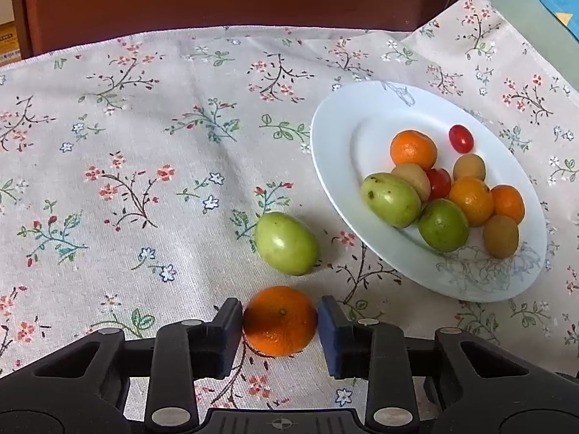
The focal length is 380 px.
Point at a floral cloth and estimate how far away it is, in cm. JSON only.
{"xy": [55, 197], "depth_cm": 19.0}
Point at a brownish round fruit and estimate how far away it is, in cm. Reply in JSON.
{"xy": [500, 232], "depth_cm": 22.0}
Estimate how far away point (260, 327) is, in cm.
15.8
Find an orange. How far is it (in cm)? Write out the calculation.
Location: (280, 316)
Endpoints: (280, 286), (280, 356)
Size in pixels = 356 − 286 = 70 px
True size ≈ 3.2 cm
Distance = focal length × true size / size in pixels = 380 × 3.2 / 70 = 17.4 cm
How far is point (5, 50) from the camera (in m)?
0.332
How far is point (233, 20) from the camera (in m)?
0.307
